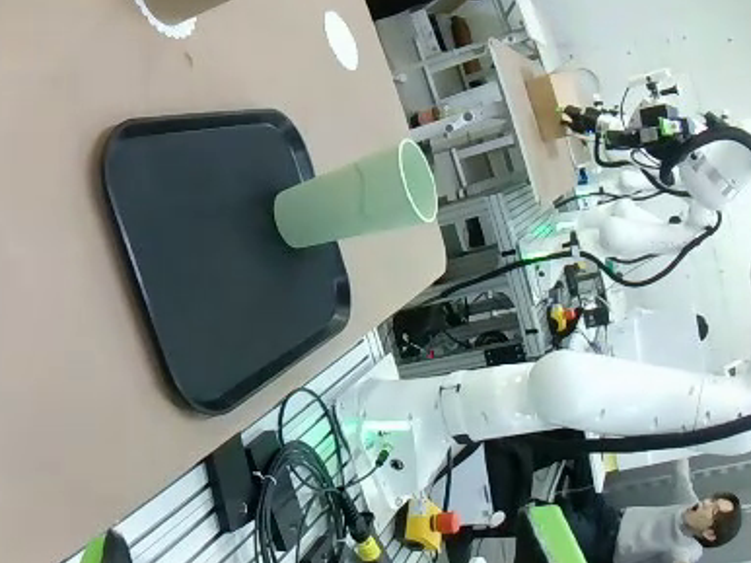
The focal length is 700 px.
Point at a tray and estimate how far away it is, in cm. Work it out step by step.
Location: (240, 304)
Edges: (187, 116), (273, 376)
Apparent size = √((273 − 187)² + (376 − 116)²) = 274 px
Actual size ≈ 26.5 cm
Depth = focal length × actual size ÷ apparent size = 700 × 26.5 ÷ 274 = 67.7 cm
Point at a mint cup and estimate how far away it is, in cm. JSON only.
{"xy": [384, 191], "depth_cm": 67.7}
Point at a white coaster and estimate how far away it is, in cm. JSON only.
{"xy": [185, 28], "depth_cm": 68.2}
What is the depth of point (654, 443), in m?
0.872
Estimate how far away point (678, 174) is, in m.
1.085
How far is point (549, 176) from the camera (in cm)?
245.9
